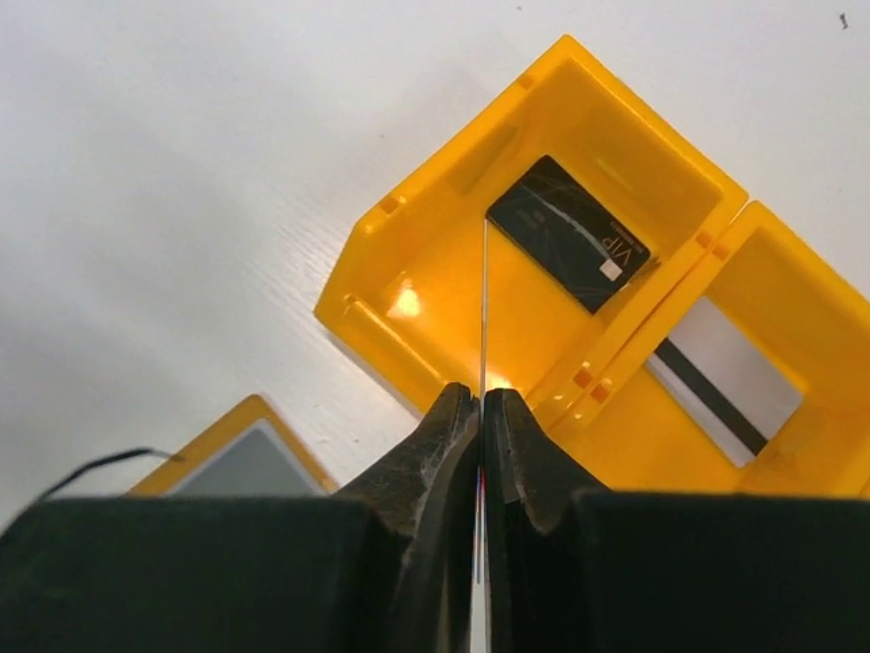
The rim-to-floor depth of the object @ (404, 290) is 0.077 m.
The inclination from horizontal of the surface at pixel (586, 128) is 86 degrees.
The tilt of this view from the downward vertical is 11 degrees.
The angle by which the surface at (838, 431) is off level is 88 degrees.
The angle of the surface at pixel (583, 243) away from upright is 88 degrees.
